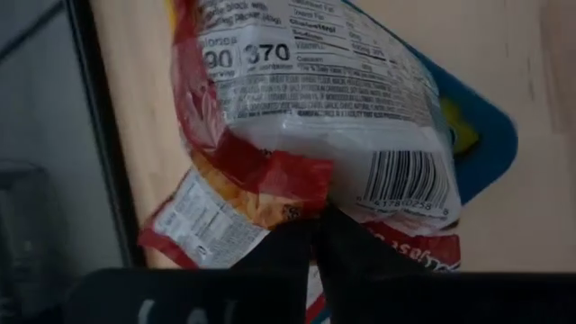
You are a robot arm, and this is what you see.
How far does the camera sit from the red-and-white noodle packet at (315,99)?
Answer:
Its depth is about 9.0 centimeters.
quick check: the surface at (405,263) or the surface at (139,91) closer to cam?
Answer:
The surface at (405,263), I think.
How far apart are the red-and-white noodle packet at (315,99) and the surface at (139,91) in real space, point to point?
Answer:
About 28.9 centimeters.
